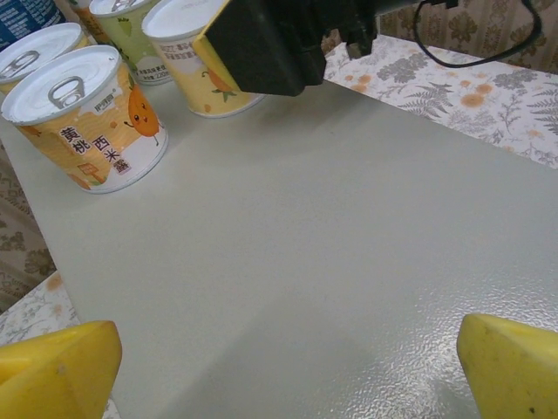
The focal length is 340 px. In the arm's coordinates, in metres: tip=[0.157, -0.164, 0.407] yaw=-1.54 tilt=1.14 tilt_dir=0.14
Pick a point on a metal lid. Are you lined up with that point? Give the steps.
Metal lid: pixel (49, 43)
Where the gripper would land if lowered vertically: (316, 373)
Offset right in the picture ≈ -0.173 m
Offset up in the picture ≈ 0.220 m
Picture right, in the arm's axes = (cos(yaw), sin(yaw)) = (cos(-1.54), sin(-1.54)) = (0.031, -1.000)
Picture up, in the arm's axes = (-sin(yaw), cos(yaw)) = (1.000, 0.031)
Move = offset right × picture right + offset up × picture up = -0.173 × (0.031, -1.000) + 0.220 × (1.000, 0.031) = (0.215, 0.180) m
Goal = tip + move = (0.157, -0.164) + (0.215, 0.180) = (0.372, 0.016) m
Distance to move = √(0.215² + 0.180²) = 0.280 m
Lined up (within 0.02 m)? 0.280 ≥ 0.02, so no
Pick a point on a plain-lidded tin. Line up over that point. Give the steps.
Plain-lidded tin: pixel (90, 118)
Where the gripper would land if lowered vertically: (316, 373)
Offset right in the picture ≈ -0.111 m
Offset up in the picture ≈ 0.126 m
Picture right, in the arm's axes = (cos(yaw), sin(yaw)) = (cos(-1.54), sin(-1.54)) = (0.031, -1.000)
Picture up, in the arm's axes = (-sin(yaw), cos(yaw)) = (1.000, 0.031)
Move = offset right × picture right + offset up × picture up = -0.111 × (0.031, -1.000) + 0.126 × (1.000, 0.031) = (0.123, 0.115) m
Goal = tip + move = (0.157, -0.164) + (0.123, 0.115) = (0.280, -0.049) m
Distance to move = √(0.123² + 0.115²) = 0.168 m
Lined up before the move (within 0.02 m)? 0.168 ≥ 0.02, so no
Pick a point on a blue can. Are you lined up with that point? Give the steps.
Blue can: pixel (22, 17)
Where the gripper would land if lowered vertically: (316, 373)
Offset right in the picture ≈ -0.201 m
Offset up in the picture ≈ 0.250 m
Picture right, in the arm's axes = (cos(yaw), sin(yaw)) = (cos(-1.54), sin(-1.54)) = (0.031, -1.000)
Picture up, in the arm's axes = (-sin(yaw), cos(yaw)) = (1.000, 0.031)
Move = offset right × picture right + offset up × picture up = -0.201 × (0.031, -1.000) + 0.250 × (1.000, 0.031) = (0.244, 0.209) m
Goal = tip + move = (0.157, -0.164) + (0.244, 0.209) = (0.401, 0.045) m
Distance to move = √(0.244² + 0.209²) = 0.321 m
Lined up (within 0.02 m)? 0.321 ≥ 0.02, so no
